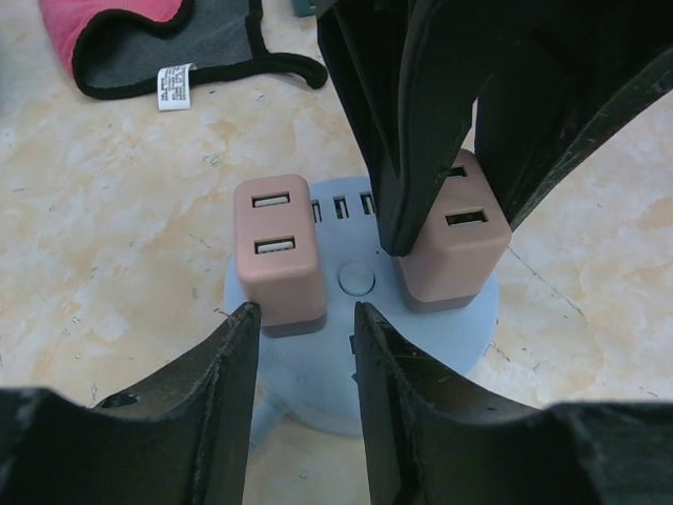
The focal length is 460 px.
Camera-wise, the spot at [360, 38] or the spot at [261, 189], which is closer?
the spot at [360, 38]

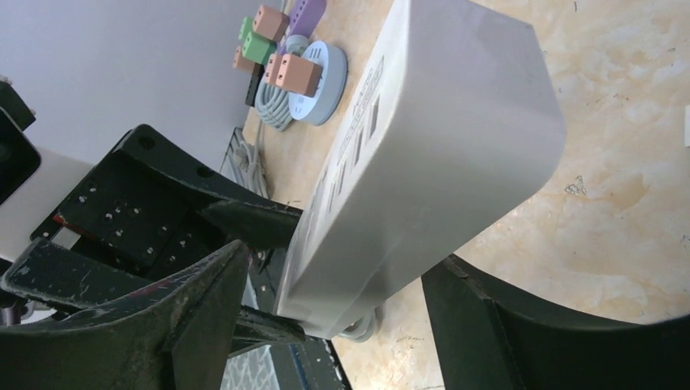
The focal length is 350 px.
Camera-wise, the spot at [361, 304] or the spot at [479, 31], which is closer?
the spot at [479, 31]

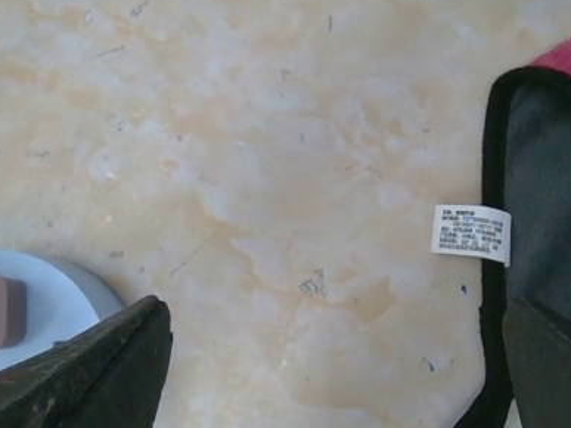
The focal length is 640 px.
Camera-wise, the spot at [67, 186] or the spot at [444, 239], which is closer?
the spot at [444, 239]

